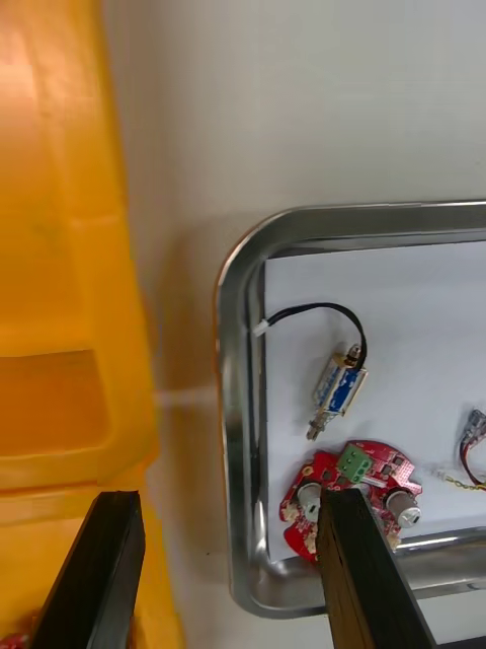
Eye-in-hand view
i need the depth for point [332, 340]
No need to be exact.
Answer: Approx. 0.21 m.
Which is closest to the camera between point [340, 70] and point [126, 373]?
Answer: Point [126, 373].
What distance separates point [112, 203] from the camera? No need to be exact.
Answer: Approx. 0.11 m.
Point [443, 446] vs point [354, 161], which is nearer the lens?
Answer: Point [354, 161].
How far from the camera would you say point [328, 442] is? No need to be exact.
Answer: Approx. 0.23 m.
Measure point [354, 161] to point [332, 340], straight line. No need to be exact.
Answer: Approx. 0.09 m.
